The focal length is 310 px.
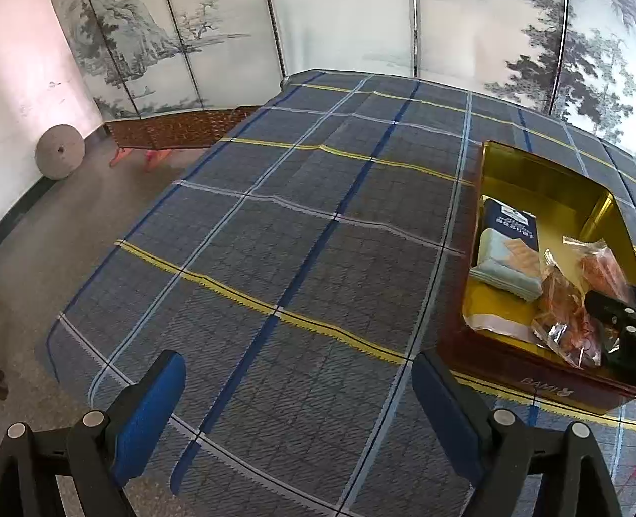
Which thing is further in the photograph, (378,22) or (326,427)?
(378,22)

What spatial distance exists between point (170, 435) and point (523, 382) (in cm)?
24.2

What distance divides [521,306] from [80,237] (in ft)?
6.192

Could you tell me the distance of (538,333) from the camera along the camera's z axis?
16.6 cm

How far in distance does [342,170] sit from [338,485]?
300 millimetres

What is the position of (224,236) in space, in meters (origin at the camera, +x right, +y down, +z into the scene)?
(-0.090, -0.022, 0.287)

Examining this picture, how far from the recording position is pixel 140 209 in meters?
1.413

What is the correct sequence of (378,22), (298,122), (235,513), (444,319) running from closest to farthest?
(235,513) < (444,319) < (298,122) < (378,22)

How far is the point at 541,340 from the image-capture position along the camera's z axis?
16.5 cm

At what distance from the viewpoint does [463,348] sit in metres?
0.167

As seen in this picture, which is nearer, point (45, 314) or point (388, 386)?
point (388, 386)

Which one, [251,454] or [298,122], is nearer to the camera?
[251,454]

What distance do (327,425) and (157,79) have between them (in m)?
1.680

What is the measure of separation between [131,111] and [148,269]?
1.762 metres

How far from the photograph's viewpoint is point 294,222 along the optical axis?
0.290m

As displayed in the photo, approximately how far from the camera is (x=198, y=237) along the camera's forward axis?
29.0 centimetres

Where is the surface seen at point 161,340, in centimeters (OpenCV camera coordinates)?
(-12.4, 6.5, 21.8)

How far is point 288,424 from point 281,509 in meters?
0.057

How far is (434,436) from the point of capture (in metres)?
0.160

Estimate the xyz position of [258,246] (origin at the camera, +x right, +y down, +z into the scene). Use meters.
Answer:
(-0.053, -0.011, 0.273)

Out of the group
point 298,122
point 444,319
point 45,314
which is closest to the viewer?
point 444,319

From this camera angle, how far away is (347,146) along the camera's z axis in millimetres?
370

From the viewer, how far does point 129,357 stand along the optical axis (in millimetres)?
208
